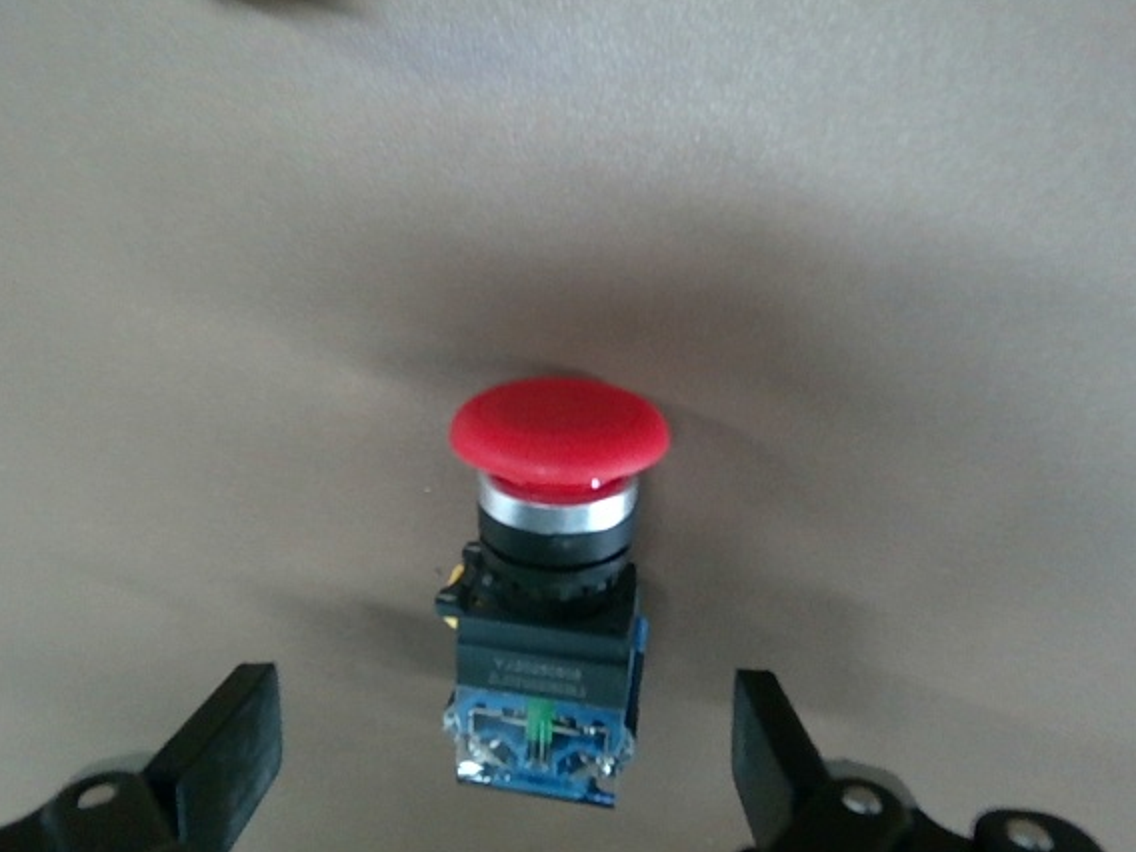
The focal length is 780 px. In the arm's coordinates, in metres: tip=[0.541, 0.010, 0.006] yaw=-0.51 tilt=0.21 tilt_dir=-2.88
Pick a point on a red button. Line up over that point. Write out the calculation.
Red button: pixel (563, 439)
Spot straight below the gripper: (513, 688)
Offset right in the picture ≈ 0.013 m
Offset up in the picture ≈ 0.061 m
Picture right, in the arm's axes = (cos(yaw), sin(yaw)) = (cos(-0.51), sin(-0.51)) = (0.873, -0.488)
Picture up, in the arm's axes = (-sin(yaw), cos(yaw)) = (0.488, 0.873)
Move = offset right × picture right + offset up × picture up = 0.013 × (0.873, -0.488) + 0.061 × (0.488, 0.873) = (0.041, 0.047) m
Goal = tip + move = (0.541, 0.010) + (0.041, 0.047) = (0.582, 0.057) m
Distance to move = √(0.041² + 0.047²) = 0.062 m
Lined up to begin with (within 0.02 m)? 0.062 ≥ 0.02, so no
